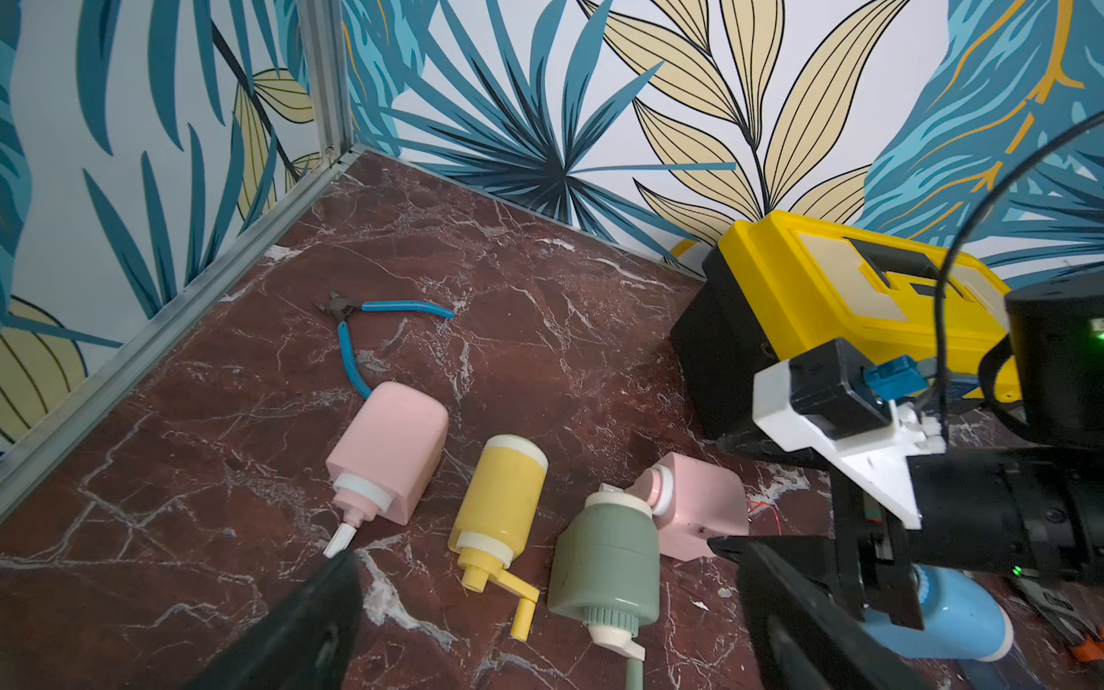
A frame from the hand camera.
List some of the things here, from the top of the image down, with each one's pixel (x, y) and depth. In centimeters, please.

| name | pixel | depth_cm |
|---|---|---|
| yellow black toolbox | [783, 285] | 33.4 |
| blue-handled pliers | [340, 307] | 36.7 |
| pink bottle | [383, 464] | 23.6 |
| pink bottle | [692, 501] | 28.4 |
| yellow pump bottle | [493, 524] | 23.1 |

